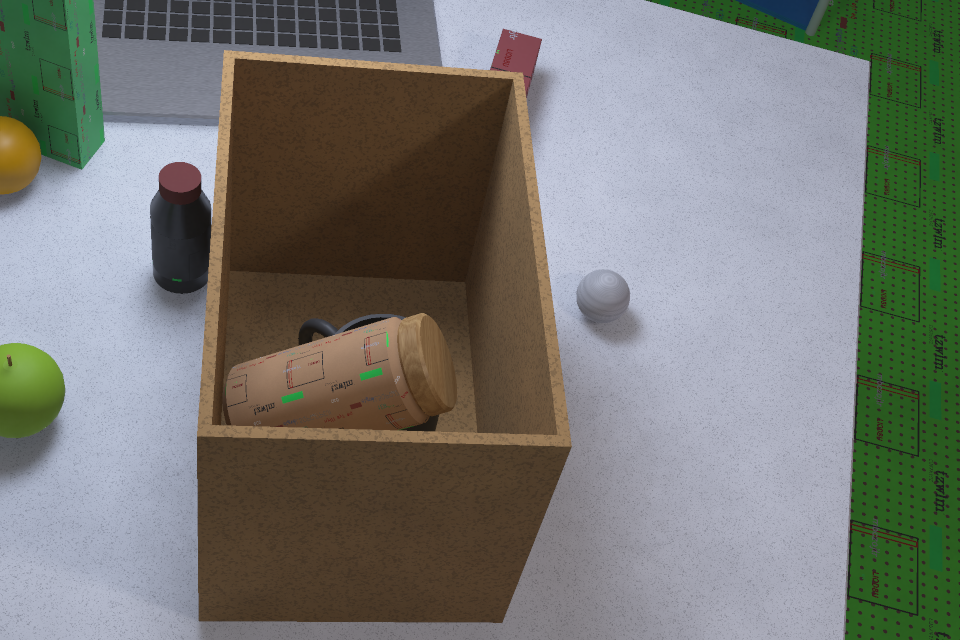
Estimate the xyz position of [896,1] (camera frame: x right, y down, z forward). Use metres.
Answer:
(0.854, -0.653, 2.749)

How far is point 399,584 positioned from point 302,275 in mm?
302

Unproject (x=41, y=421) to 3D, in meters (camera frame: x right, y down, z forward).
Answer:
(-0.295, 0.068, 0.903)

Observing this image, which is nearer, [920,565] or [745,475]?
[745,475]

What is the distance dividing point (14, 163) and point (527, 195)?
42.7 centimetres

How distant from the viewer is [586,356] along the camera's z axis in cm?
105.2

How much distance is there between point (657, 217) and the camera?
115.8cm

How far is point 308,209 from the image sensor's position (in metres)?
0.99

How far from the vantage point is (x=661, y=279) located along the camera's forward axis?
111.5 cm

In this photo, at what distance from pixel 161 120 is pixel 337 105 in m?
0.27

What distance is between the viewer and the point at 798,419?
1047 mm

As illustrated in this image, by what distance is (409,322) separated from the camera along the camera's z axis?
2.655ft

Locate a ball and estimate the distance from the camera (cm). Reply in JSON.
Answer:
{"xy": [603, 296], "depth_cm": 104.3}

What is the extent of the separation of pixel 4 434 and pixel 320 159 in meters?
0.29

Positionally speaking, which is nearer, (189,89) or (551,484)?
(551,484)

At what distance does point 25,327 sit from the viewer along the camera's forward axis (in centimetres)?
98.4

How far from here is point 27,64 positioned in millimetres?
1014

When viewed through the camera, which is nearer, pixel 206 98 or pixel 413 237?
pixel 413 237
